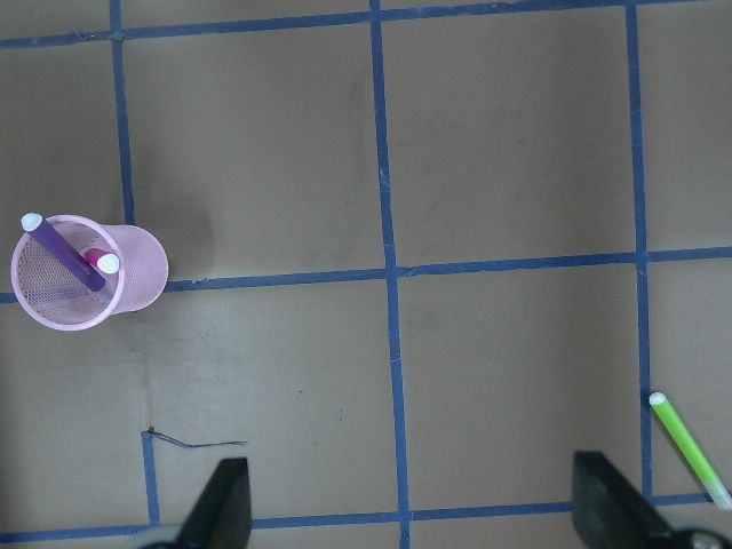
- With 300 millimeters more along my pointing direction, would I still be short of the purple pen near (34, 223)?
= no
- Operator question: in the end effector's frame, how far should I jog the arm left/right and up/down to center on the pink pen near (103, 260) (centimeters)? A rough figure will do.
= left by 21 and up by 4
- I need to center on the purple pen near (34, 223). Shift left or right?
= left
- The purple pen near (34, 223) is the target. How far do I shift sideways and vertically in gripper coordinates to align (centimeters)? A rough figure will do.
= left by 24 and up by 7
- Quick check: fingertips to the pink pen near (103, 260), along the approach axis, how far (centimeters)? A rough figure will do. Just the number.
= 24
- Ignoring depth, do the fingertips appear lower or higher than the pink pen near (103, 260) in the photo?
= lower
